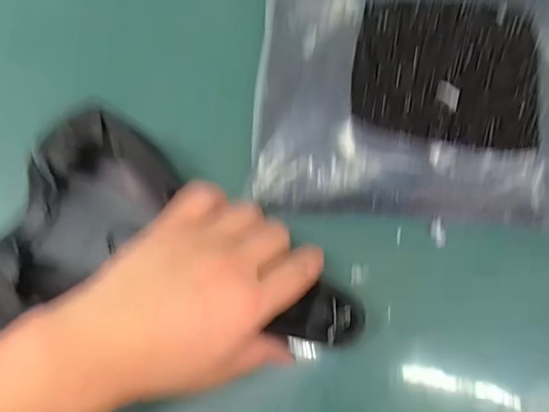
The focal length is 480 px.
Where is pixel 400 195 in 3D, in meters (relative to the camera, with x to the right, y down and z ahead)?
(0.093, -0.007, 0.352)

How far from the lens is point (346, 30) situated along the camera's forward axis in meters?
0.372

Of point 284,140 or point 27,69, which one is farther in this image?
point 27,69

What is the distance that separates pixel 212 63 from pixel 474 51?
27.9cm

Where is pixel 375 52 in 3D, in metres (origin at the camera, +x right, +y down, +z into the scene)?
(0.076, -0.112, 0.368)

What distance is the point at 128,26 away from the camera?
0.508 m

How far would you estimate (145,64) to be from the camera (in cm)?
52.1

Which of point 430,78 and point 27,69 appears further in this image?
point 27,69

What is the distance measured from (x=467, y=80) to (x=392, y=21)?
2.77 inches

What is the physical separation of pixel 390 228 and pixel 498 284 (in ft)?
0.309

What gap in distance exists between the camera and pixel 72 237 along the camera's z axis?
359mm

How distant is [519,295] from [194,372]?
0.815 ft

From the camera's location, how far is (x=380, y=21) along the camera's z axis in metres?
0.370

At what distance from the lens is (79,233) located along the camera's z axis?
1.177 feet

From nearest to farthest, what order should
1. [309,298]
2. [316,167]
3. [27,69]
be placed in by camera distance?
[309,298]
[316,167]
[27,69]

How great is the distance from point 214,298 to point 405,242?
0.551 feet

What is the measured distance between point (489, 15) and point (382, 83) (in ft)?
0.299

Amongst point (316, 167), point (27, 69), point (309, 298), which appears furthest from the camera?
point (27, 69)

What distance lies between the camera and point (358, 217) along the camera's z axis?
36.3 cm

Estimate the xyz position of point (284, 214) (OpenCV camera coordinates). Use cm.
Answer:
(0.9, 0.7, 36.6)

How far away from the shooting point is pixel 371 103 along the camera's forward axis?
14.20 inches

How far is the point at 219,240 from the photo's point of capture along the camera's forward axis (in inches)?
11.27
